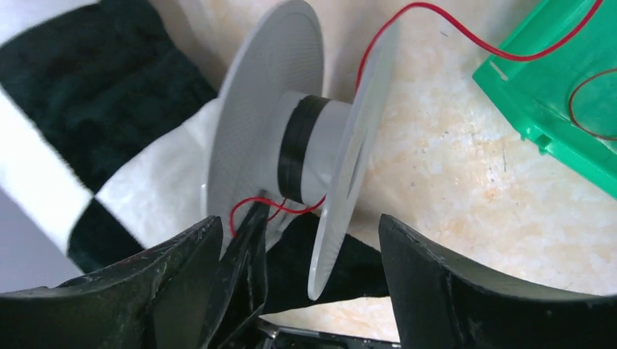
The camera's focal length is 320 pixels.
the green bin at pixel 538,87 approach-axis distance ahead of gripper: 12.7 centimetres.
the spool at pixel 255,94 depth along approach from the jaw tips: 7.3 centimetres.
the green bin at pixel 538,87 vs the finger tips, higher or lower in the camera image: Higher.
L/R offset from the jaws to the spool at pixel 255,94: Left: 2.7 centimetres.
